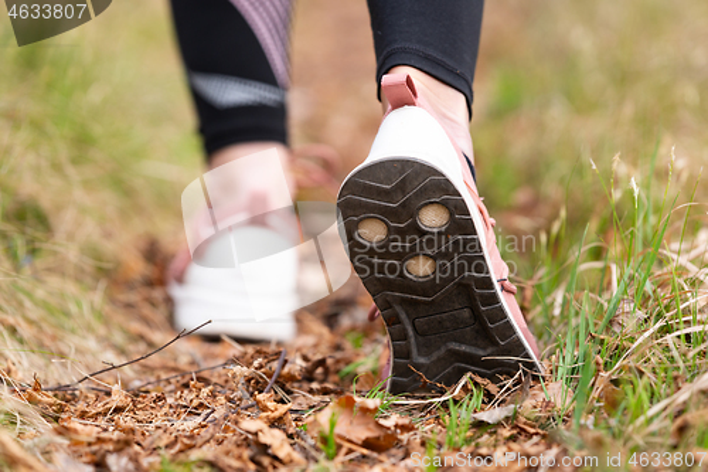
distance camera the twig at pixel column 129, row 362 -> 42.4 centimeters.
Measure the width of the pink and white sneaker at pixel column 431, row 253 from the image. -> 7.5 centimeters.
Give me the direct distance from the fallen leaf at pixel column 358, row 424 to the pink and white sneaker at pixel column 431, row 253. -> 9.6 centimeters.
